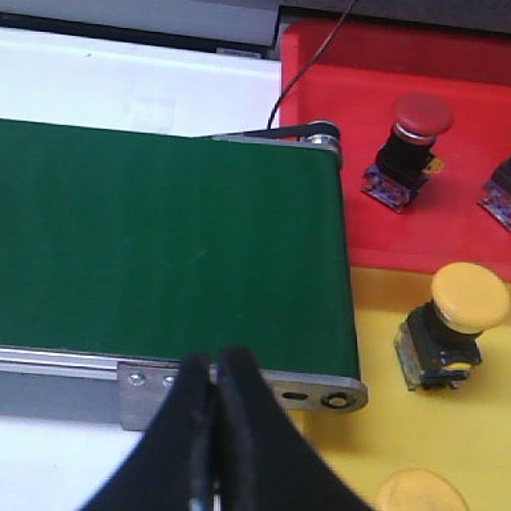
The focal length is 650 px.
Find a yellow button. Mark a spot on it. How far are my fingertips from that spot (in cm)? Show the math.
Where the fingertips would meet: pixel (230, 402), depth ≈ 11.7 cm
Yellow button: pixel (470, 295), depth ≈ 32.0 cm
Forward = object depth - fingertip depth = 32.0 - 11.7 = 20.3 cm
Right of the fingertips ≈ 12.2 cm
Down from the fingertips ≈ 0.3 cm
Distance = √(forward² + right² + down²) = √(20.3² + 12.2² + 0.3²) = 23.7 cm
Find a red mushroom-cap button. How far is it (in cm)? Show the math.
Location: (422, 113)
Edge pixels: (396, 114), (451, 114)
Size in the image = 451 - 396 = 55 px
True size ≈ 3.5 cm
Depth = focal length · true size / size in the image = 650 · 3.5 / 55 = 41.4 cm
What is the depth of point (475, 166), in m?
0.494
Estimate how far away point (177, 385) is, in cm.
9.9
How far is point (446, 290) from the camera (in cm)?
32.1
